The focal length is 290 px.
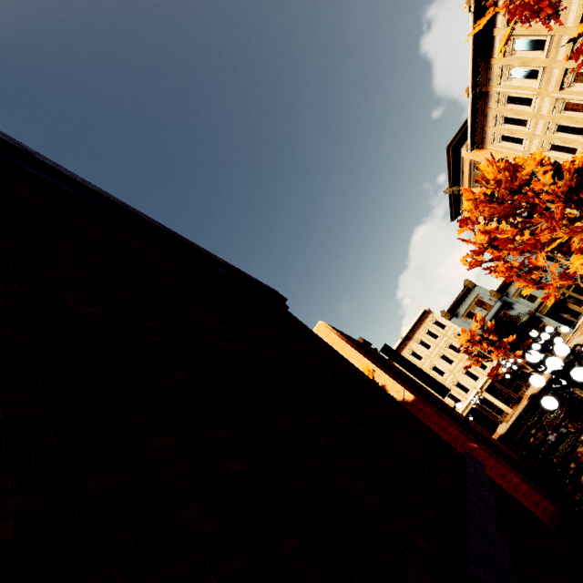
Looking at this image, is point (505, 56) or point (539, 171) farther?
point (505, 56)

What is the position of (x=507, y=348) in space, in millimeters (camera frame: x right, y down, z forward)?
(23066, 6070, 31078)

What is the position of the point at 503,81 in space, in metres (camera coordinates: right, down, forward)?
(12.41, -12.30, 17.08)

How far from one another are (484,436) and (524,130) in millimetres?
19402

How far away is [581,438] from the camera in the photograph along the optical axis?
12.4m

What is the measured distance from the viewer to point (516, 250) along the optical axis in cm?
2308

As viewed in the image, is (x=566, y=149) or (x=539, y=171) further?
(x=566, y=149)

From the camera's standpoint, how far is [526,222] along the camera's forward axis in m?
15.8

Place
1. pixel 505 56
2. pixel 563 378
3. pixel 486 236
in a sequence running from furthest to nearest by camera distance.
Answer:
1. pixel 486 236
2. pixel 505 56
3. pixel 563 378

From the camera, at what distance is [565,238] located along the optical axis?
1513 cm

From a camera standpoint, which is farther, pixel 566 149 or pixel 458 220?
pixel 566 149

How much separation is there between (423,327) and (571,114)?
1041 inches

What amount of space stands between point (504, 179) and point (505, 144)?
9.01m

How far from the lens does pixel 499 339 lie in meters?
33.3

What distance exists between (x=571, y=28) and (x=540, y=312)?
2840 centimetres

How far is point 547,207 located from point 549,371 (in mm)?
14590

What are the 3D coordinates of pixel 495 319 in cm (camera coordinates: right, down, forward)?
(2397, 327, 3431)

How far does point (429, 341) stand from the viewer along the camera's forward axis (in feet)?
123

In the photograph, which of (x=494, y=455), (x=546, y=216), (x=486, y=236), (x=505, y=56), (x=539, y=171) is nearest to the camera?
(x=494, y=455)

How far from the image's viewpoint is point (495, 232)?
23781 mm

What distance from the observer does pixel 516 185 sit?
14.8 meters

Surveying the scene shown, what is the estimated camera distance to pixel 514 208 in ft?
50.1

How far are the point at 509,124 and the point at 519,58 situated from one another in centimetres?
466
